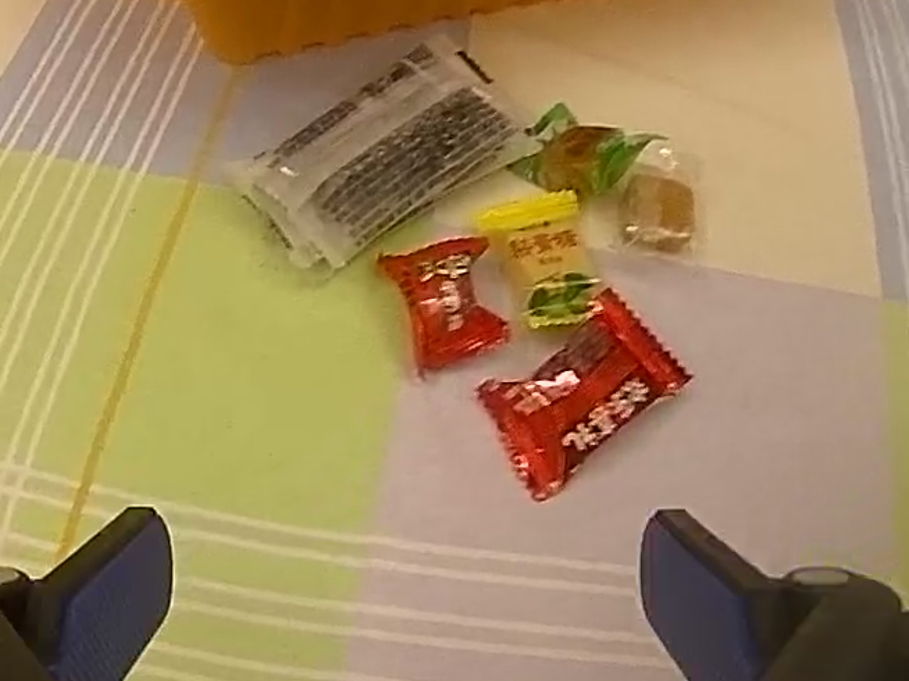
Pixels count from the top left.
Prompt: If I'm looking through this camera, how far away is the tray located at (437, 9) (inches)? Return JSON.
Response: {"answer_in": 13.6}

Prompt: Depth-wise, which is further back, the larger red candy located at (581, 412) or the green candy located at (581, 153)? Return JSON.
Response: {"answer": "green candy"}

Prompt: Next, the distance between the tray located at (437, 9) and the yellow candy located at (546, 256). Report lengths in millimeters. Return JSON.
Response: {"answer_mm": 106}

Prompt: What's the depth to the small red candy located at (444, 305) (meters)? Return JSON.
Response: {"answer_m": 0.271}

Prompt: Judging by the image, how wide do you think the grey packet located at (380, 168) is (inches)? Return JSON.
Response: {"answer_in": 1.6}

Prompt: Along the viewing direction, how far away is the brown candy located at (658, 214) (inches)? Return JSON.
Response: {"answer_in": 12.0}

